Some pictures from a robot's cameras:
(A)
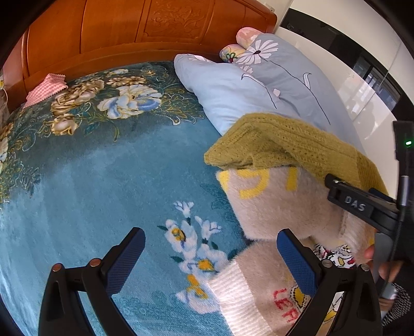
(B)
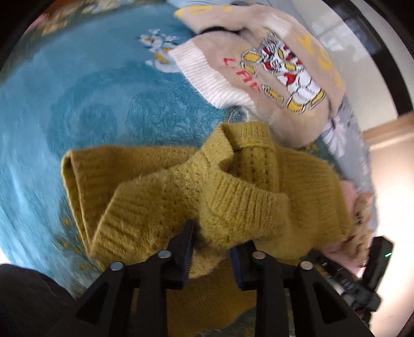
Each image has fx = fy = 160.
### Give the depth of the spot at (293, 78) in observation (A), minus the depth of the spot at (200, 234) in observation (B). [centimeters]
39.4 centimetres.

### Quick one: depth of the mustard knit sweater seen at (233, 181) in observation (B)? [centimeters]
9.6 centimetres.

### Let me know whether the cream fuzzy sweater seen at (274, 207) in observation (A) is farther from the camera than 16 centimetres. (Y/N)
Y.

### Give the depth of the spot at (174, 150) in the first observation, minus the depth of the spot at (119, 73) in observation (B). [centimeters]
12.9 centimetres.

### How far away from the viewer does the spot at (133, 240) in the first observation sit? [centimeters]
8.8 centimetres.

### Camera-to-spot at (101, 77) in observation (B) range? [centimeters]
17.7 centimetres.

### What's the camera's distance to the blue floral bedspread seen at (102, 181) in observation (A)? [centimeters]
23.5 centimetres.

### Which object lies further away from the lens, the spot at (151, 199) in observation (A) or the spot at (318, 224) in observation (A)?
The spot at (151, 199) in observation (A).

